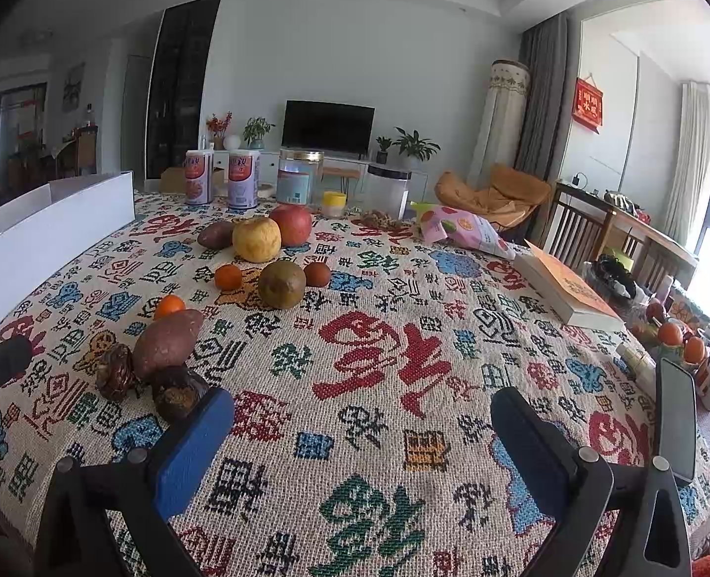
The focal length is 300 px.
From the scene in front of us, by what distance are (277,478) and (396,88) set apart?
307.9 centimetres

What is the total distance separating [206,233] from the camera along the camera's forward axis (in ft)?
1.21

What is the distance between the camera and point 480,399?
0.725ft

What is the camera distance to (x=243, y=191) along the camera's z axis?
549 millimetres

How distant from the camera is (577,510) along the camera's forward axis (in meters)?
0.04

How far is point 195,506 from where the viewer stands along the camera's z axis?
0.386ft

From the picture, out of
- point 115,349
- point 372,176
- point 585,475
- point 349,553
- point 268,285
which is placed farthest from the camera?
point 372,176

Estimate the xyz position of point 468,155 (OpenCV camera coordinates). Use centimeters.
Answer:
(110.4, -131.4, 263.7)

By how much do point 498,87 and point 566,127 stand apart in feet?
2.47

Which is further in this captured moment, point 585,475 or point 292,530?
point 292,530

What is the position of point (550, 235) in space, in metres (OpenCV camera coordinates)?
(1.489, -0.417, 1.958)

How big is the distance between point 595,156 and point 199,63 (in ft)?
12.51

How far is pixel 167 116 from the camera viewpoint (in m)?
2.52

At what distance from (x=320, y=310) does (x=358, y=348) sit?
0.211 feet

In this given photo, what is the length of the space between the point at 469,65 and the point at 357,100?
1182 mm

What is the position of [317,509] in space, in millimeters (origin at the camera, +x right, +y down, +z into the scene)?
(-21, 120, 134)

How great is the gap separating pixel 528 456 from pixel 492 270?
44.5 centimetres

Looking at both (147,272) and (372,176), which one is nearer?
(147,272)

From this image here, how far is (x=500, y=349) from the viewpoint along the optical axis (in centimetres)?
28.6

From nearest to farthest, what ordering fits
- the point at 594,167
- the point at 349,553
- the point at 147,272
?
the point at 349,553
the point at 147,272
the point at 594,167

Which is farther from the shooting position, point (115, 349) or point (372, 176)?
point (372, 176)

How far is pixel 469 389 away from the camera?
23.1 cm

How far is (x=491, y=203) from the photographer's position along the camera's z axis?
2.04 meters
